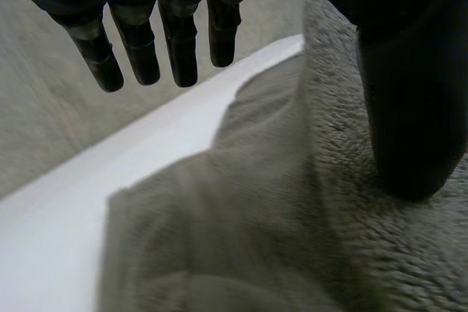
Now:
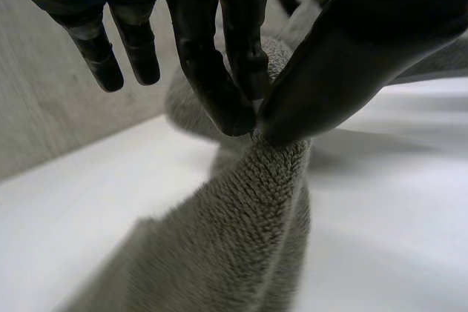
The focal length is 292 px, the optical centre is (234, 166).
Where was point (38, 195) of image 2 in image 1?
[63, 194]
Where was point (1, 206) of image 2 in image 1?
[21, 213]
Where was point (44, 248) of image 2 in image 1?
[72, 260]
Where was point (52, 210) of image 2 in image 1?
[79, 208]
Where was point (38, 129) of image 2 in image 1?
[54, 119]
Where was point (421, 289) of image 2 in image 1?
out of view
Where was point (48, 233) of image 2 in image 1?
[76, 238]
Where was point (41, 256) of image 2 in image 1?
[69, 272]
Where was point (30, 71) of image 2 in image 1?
[33, 50]
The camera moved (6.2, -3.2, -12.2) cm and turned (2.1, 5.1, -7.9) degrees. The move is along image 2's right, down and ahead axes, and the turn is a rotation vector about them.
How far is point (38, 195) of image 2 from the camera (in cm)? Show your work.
In image 1: (63, 194)
Lens distortion: small
Without the rotation = (63, 194) rotated by (-2.1, -5.1, 7.9) degrees = (22, 180)
Disparity in x = 22 − 38 = -16 px
Pixels from centre = 22 − 234 = -212 px
Depth = (focal length × move right − pixels from centre × move ahead) / disparity = (292 × 6.2 − (-212) × (-12.2)) / (-16) = (1810.4 − 2586.4) / (-16) = -776 / (-16) = 48.5 cm
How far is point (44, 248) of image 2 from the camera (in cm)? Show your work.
In image 1: (72, 260)
Lens distortion: small
Without the rotation = (72, 260) rotated by (-2.1, -5.1, 7.9) degrees = (21, 251)
Disparity in x = 21 − 44 = -23 px
Pixels from centre = 21 − 234 = -213 px
Depth = (focal length × move right − pixels from centre × move ahead) / disparity = (292 × 6.2 − (-213) × (-12.2)) / (-23) = (1810.4 − 2598.6) / (-23) = -788.2 / (-23) = 34.3 cm
